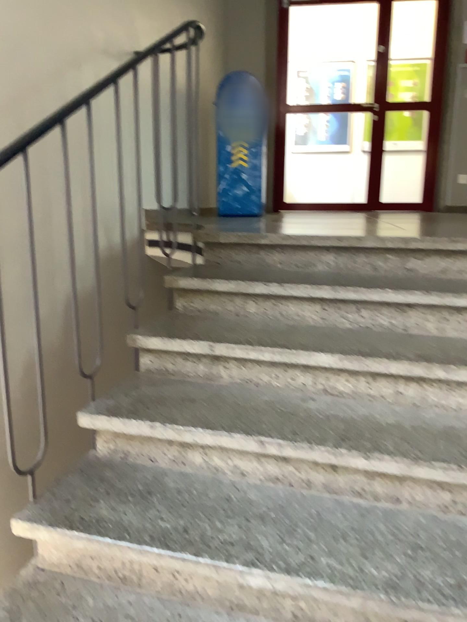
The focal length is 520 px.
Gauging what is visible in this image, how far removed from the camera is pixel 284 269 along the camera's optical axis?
218cm

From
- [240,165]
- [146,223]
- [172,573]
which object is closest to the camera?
[172,573]

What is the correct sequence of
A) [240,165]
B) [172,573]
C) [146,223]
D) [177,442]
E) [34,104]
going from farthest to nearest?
[240,165], [146,223], [34,104], [177,442], [172,573]

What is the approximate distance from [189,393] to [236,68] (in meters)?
3.72

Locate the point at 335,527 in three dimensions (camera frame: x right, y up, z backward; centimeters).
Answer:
(26, -55, -128)

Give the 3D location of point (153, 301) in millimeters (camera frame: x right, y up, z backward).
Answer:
(-437, 16, -2844)

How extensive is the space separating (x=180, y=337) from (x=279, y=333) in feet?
1.16

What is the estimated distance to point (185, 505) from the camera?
137cm

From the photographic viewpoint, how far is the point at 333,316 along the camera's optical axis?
6.30 ft

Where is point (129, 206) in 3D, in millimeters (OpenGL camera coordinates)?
(-550, 519, -2740)

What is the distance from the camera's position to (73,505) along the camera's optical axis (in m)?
1.37

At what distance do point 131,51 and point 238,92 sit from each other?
57.0 inches

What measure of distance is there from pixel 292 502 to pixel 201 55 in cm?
409

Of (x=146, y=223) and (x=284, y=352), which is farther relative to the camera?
(x=146, y=223)

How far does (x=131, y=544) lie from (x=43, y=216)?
50.7 inches

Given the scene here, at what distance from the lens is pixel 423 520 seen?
51.4 inches

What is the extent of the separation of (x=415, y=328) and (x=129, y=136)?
1823 millimetres

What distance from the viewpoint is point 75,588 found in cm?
131

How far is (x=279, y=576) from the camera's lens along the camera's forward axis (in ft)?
3.76

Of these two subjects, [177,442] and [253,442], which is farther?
[177,442]

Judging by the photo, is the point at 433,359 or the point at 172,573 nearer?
the point at 172,573

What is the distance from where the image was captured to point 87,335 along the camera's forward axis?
2307 mm

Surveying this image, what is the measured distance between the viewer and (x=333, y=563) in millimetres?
1158
